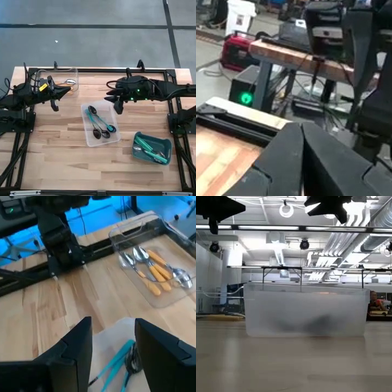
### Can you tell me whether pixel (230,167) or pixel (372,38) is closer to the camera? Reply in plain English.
The nearer one is pixel (372,38).

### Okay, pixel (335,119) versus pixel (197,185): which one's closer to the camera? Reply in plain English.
Pixel (197,185), I think.

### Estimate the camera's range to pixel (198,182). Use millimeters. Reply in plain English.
Its depth is about 585mm.

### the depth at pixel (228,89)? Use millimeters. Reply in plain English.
The camera is 3484mm from pixel (228,89).

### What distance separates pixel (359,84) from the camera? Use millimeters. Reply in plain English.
Around 277mm.

